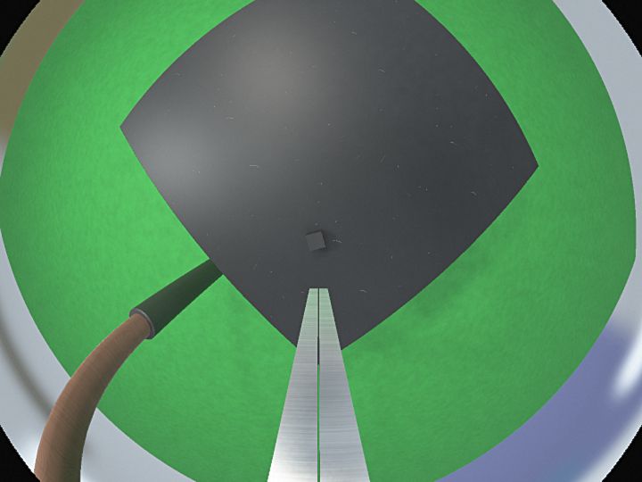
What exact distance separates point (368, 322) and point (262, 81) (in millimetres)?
507

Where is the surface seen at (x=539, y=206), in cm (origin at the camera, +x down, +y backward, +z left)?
(-25.0, -112.8, -159.0)

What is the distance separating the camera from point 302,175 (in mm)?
379

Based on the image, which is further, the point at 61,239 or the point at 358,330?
the point at 61,239

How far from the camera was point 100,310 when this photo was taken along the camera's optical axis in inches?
49.54

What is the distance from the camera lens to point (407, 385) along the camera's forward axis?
4.504 ft

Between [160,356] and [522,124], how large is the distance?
3162mm

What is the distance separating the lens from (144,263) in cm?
117.9

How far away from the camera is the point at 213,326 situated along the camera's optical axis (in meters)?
1.26

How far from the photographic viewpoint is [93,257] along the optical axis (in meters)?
1.17

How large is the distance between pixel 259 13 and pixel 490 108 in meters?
0.54

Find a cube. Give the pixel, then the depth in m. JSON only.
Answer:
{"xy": [315, 240], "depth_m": 0.374}

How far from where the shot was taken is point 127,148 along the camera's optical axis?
1.03 meters

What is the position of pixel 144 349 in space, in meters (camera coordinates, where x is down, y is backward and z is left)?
(0.867, -1.317, 1.410)

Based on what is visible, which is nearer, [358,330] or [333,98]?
[333,98]

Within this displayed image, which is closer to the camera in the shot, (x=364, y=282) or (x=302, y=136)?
(x=302, y=136)

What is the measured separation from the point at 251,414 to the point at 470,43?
321.1 centimetres

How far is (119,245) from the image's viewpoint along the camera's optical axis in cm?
115.3
